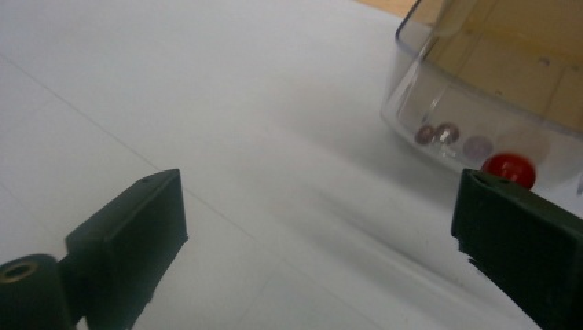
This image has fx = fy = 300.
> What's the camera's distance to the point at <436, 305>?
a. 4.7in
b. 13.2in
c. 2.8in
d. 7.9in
d. 7.9in
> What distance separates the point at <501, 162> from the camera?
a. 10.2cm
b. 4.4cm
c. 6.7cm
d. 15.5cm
a. 10.2cm
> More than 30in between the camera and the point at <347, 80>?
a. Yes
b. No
b. No
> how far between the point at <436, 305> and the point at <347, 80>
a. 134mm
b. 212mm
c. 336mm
b. 212mm
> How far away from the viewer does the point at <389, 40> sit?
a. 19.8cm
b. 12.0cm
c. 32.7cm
c. 32.7cm
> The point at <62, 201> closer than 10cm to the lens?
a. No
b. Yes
a. No
